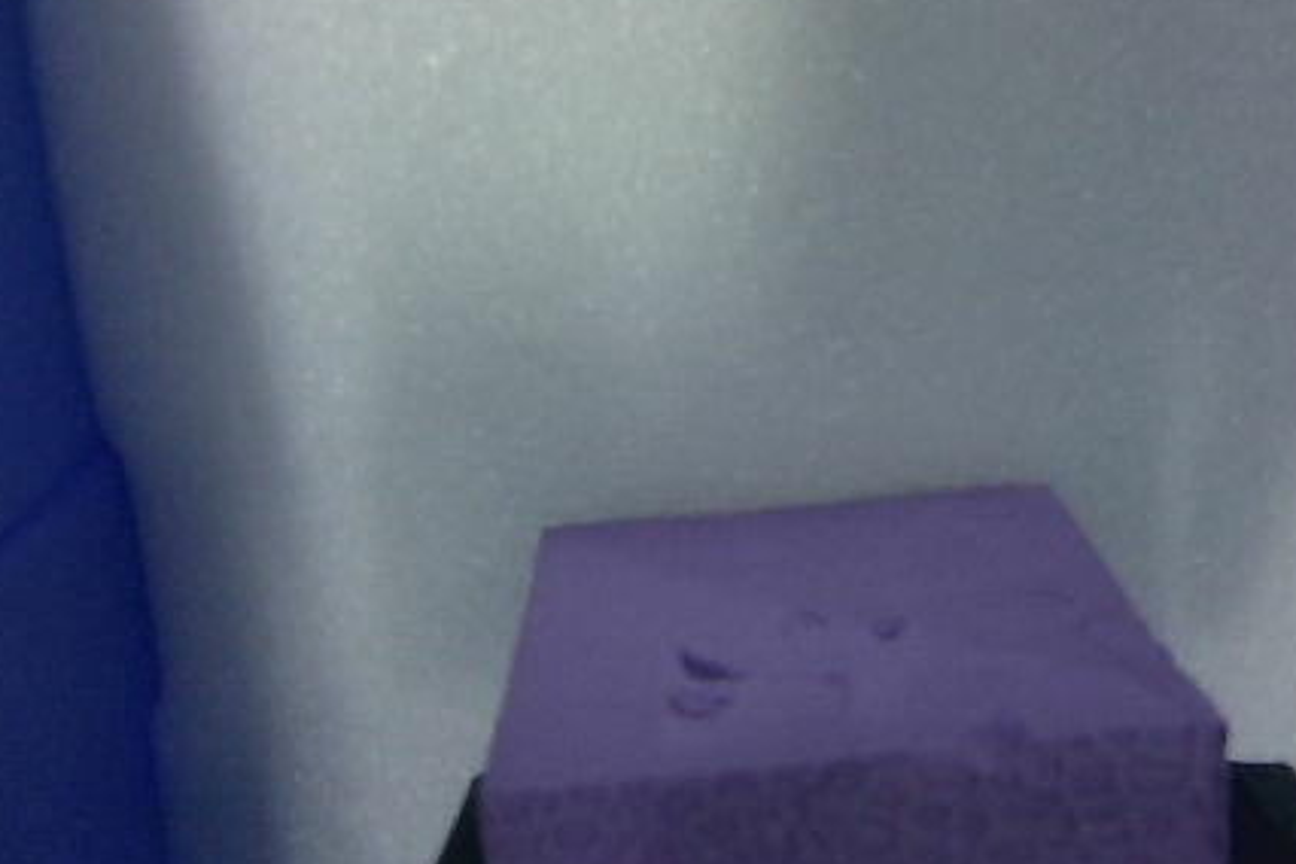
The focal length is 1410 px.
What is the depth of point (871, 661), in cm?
13.6
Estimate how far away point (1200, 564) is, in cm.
18.0
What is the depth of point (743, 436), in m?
0.173
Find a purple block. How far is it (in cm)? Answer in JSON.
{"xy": [853, 762], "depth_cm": 12.0}
